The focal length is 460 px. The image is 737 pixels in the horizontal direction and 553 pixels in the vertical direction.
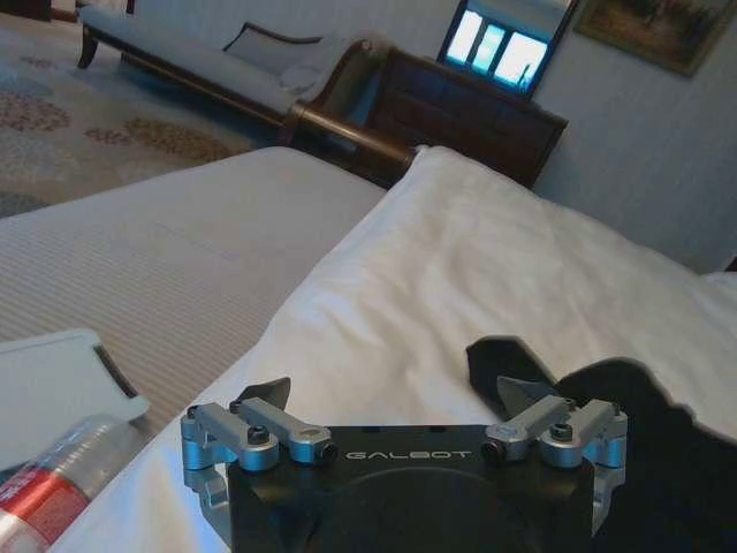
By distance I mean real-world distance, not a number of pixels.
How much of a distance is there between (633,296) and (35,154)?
211.1 centimetres

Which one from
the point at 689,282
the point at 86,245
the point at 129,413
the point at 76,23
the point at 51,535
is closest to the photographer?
the point at 51,535

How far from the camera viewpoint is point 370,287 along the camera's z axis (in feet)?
1.544

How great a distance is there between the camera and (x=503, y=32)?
2.979m

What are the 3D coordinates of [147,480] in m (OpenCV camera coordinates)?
(-0.115, 0.102, 0.232)

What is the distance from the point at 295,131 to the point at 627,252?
1.094 meters

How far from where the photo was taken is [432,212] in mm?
836

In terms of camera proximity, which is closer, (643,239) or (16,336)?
(16,336)

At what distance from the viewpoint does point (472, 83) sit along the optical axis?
272.2 centimetres

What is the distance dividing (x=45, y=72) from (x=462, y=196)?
9.347 ft

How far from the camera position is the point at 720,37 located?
2.760 metres

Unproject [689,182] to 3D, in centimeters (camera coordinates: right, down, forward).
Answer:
(217.7, -68.3, 308.9)

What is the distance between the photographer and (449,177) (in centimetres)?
114.1

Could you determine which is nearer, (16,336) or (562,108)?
(16,336)

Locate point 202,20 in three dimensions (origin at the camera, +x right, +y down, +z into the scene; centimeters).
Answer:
(-127.8, -198.2, 340.8)

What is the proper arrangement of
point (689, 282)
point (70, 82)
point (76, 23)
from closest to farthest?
point (689, 282)
point (70, 82)
point (76, 23)

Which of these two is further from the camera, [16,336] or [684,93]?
[684,93]

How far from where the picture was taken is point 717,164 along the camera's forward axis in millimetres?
3012

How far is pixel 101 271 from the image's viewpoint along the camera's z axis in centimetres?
60.4

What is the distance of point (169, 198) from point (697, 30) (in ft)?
10.982

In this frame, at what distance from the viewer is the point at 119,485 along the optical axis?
249 mm

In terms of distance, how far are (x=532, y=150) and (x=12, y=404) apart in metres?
2.877

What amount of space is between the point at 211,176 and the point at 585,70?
2.869 m
